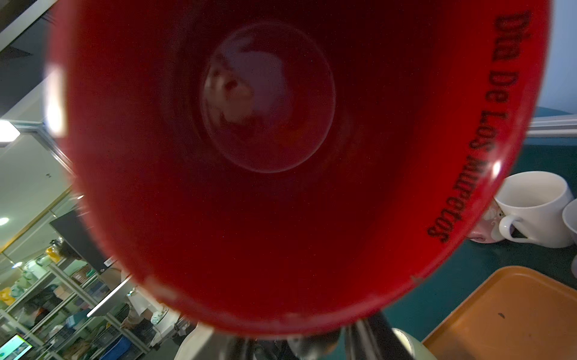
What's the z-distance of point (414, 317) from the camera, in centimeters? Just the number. 39.5
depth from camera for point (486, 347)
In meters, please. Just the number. 0.302
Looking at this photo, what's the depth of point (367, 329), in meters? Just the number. 0.060
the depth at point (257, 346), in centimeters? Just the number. 41.4
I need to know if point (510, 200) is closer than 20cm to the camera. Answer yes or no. no
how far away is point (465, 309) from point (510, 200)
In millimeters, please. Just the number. 194
